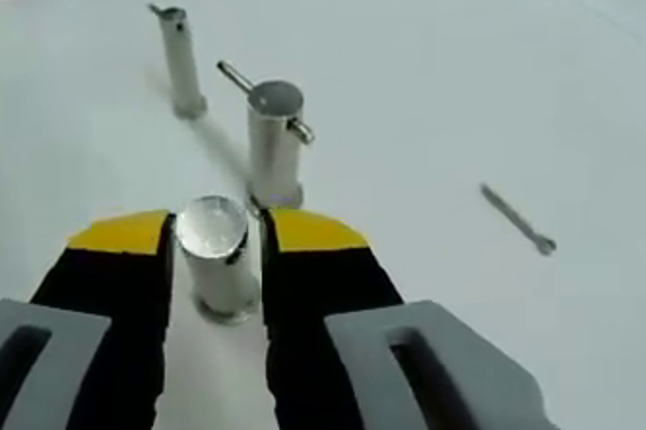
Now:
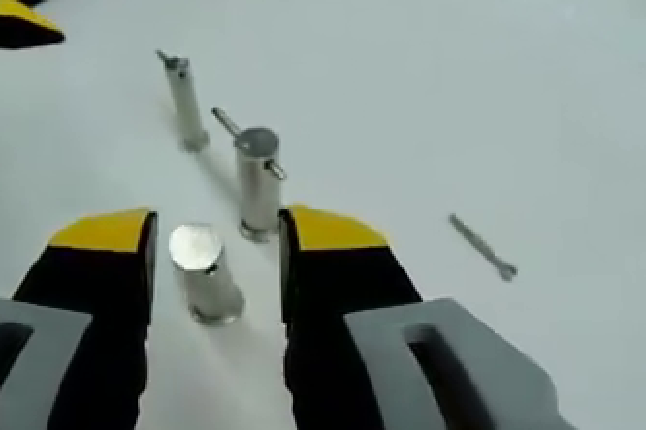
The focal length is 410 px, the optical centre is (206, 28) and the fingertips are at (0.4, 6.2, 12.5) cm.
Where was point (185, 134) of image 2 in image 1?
[178, 100]
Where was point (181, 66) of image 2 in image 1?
[178, 17]
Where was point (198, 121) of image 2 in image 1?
[196, 84]
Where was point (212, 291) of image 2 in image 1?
[230, 283]
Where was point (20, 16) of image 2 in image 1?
out of view
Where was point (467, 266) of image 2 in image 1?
[501, 241]
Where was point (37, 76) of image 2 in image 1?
[14, 34]
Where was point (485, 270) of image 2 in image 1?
[522, 244]
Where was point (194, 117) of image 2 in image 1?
[191, 79]
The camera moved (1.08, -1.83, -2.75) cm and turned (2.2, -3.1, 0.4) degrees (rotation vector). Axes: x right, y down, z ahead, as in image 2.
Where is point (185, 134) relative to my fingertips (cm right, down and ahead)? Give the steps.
Match in image 1: (178, 100)
Lens distortion: too large to triangulate
Depth ≈ 24.6 cm
Right of the camera = (x − centre x) × depth / focal length = (185 − 206) × 24.6 / 410 = -1.3 cm
Down from the camera = (y − centre y) × depth / focal length = (134 − 28) × 24.6 / 410 = 6.4 cm
From the fingertips = (right, down, depth) − fingertips = (-1.3, 6.4, 24.6) − (0.4, 6.2, 12.5) = (-1.7, 0.2, 12.1) cm
Between the fingers? no
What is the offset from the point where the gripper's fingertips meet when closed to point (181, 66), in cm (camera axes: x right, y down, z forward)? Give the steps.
Match in image 1: (178, 17)
Lens distortion: small
With the camera's turn undone = (178, 17) rotated by (-2.2, 3.1, -0.4) degrees = (200, 33)
Disparity in y = 33 − 66 = -33 px
Pixels from centre = 33 − 28 = 5 px
Depth = (focal length × move down − pixels from centre × move ahead) / disparity = (410 × (-1.83) − 5 × (-2.75)) / (-33) = (-750.3 − (-13.75)) / (-33) = -736.55 / (-33) = 22.3 cm
Right of the camera = (x − centre x) × depth / focal length = (181 − 206) × 22.3 / 410 = -1.4 cm
Down from the camera = (y − centre y) × depth / focal length = (66 − 28) × 22.3 / 410 = 2.1 cm
From the fingertips = (right, down, depth) − fingertips = (-1.4, 2.1, 22.3) − (0.4, 6.2, 12.5) = (-1.8, -4.1, 9.8) cm
Between the fingers? no
